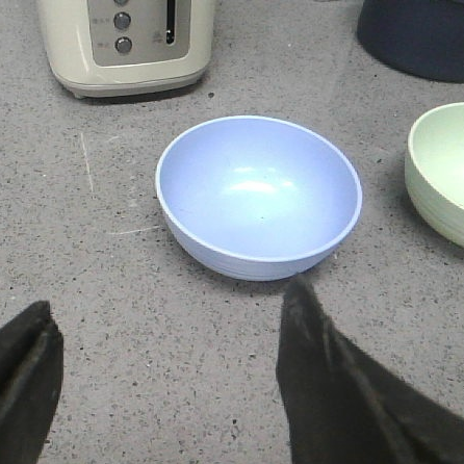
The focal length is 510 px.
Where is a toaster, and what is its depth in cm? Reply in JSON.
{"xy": [109, 47], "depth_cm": 42.2}
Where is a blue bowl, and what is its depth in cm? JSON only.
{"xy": [259, 197], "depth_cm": 38.8}
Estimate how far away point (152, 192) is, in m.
0.402
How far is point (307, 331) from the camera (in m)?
0.103
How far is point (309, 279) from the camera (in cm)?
35.3
